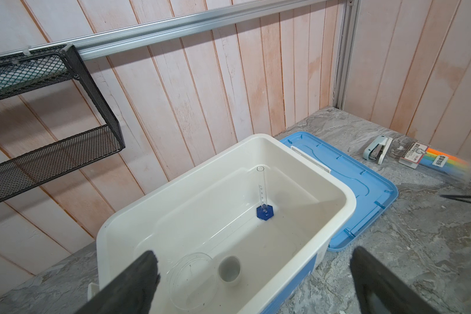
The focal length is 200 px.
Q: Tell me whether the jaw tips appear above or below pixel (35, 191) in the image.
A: Below
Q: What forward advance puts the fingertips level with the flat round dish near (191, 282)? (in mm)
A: 170 mm
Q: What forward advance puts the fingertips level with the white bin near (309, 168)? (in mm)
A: 217 mm
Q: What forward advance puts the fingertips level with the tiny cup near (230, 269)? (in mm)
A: 168 mm
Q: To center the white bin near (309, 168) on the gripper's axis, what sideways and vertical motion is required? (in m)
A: 0.098 m right, 0.090 m down
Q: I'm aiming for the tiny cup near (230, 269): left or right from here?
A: Left
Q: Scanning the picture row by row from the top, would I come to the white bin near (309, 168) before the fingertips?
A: Yes
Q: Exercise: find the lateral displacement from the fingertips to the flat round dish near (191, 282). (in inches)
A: 4.6 in left
